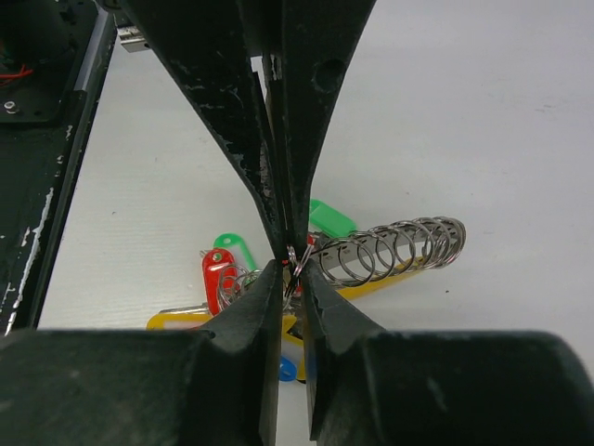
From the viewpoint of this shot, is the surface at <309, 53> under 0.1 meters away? Yep.
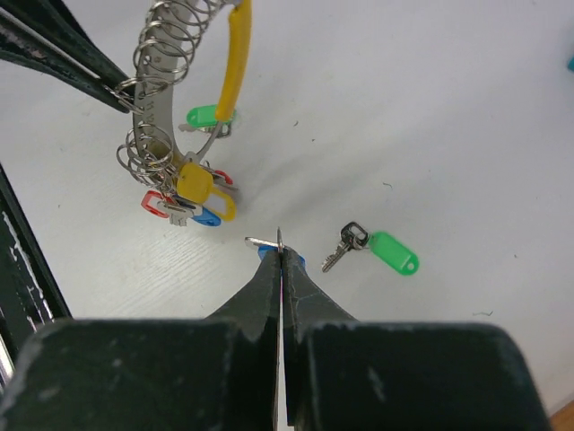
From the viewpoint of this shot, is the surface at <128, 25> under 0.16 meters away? Nope.
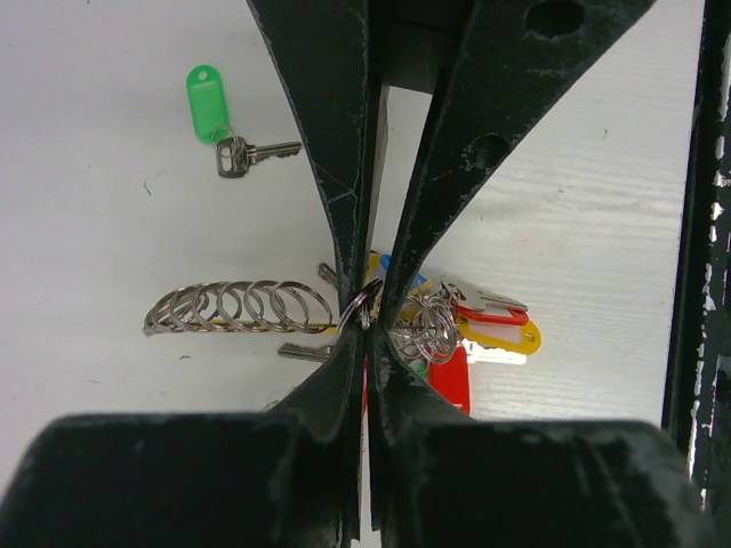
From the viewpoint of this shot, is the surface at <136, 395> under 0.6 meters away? Yep.
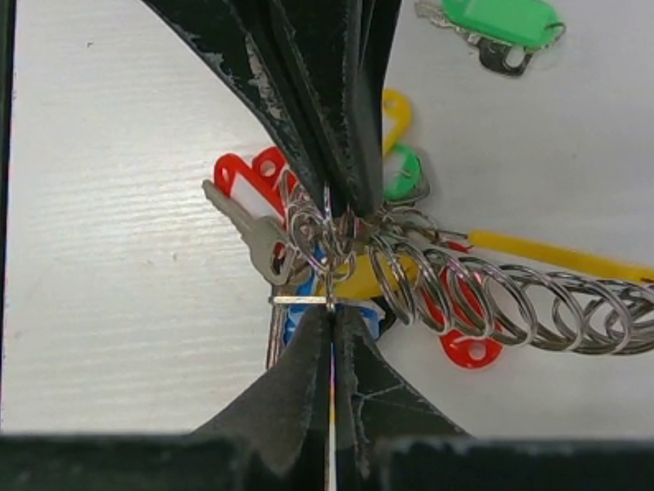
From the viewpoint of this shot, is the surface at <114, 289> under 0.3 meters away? Yep.
